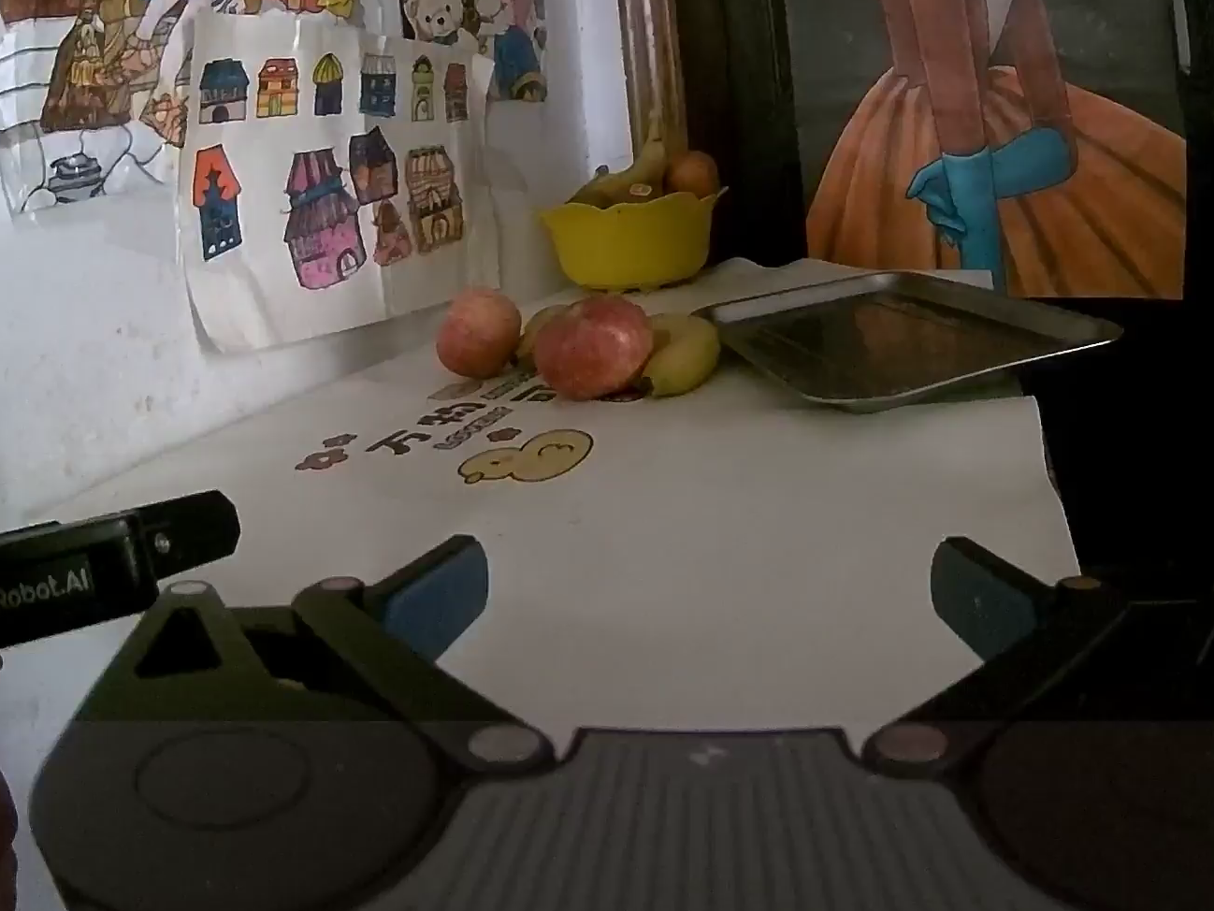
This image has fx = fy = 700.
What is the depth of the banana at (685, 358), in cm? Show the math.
Actual size ≈ 4.1 cm
Opposite edges: (652, 352), (717, 364)
Apparent size = √((717 − 652)² + (364 − 352)²) = 66 px
Distance = focal length × actual size / apparent size = 700 × 4.1 / 66 = 43.5 cm
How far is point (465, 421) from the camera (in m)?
0.39
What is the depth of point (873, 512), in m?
0.25
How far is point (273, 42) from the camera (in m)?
0.41
